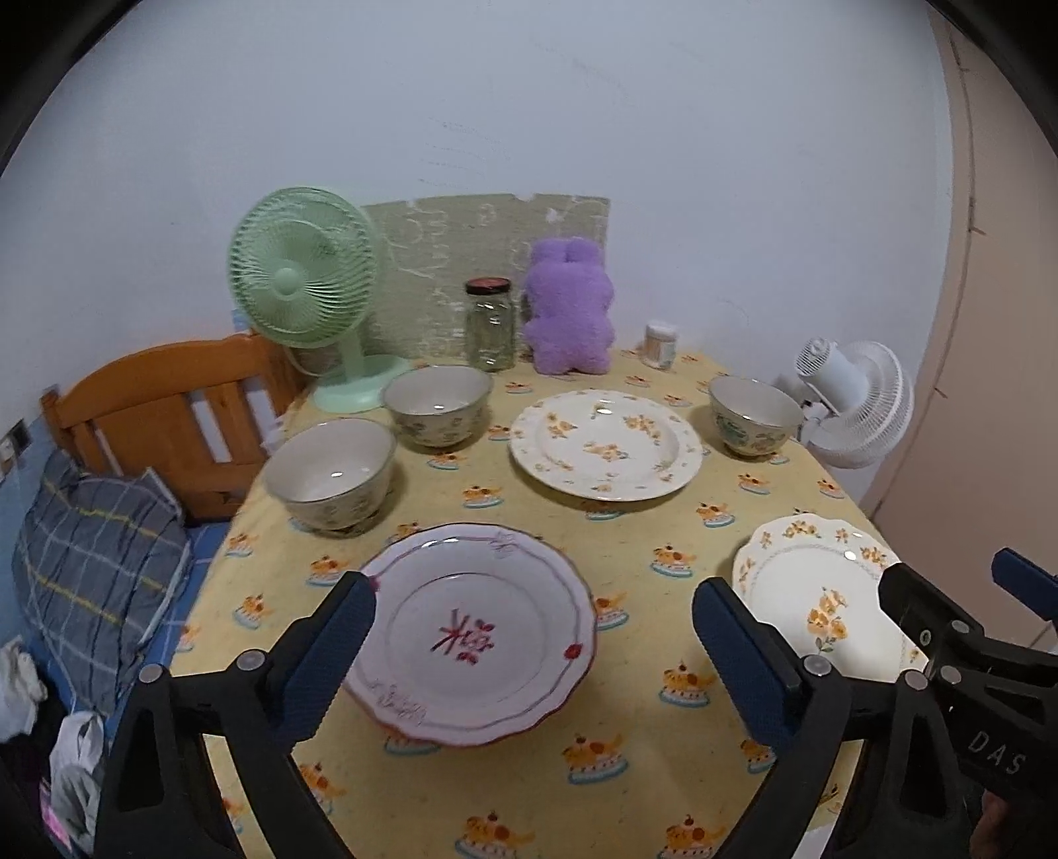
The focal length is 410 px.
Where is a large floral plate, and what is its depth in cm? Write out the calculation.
Pixel: (605, 443)
Edges: (510, 435), (703, 457)
Size in the image = sqrt((703 - 510)**2 + (457 - 435)**2) = 194 px
True size ~ 20.5 cm
Distance from the camera = focal length * true size / size in the image = 410 * 20.5 / 194 = 43.3 cm
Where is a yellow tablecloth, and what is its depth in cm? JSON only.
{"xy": [615, 529], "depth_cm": 36.4}
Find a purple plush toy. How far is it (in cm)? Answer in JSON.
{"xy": [569, 307], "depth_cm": 57.7}
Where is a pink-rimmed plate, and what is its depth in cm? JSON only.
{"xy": [473, 627], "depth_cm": 27.6}
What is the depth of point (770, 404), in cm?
46.4
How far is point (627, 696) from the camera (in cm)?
23.5
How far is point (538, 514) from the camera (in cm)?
38.1
